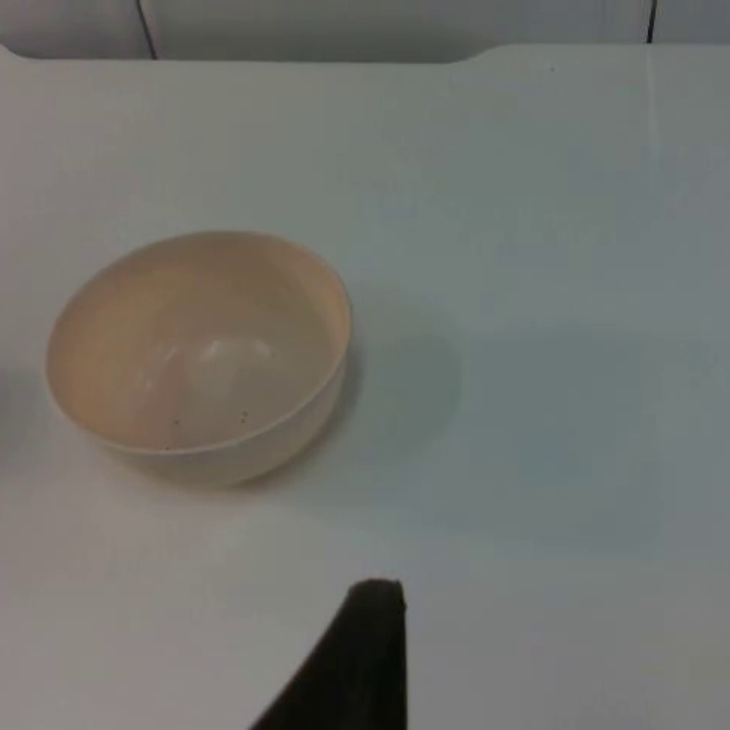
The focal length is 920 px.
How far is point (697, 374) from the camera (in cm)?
50.0
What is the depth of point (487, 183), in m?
0.616
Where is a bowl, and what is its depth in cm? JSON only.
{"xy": [196, 356], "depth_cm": 50.6}
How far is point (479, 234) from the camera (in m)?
0.583
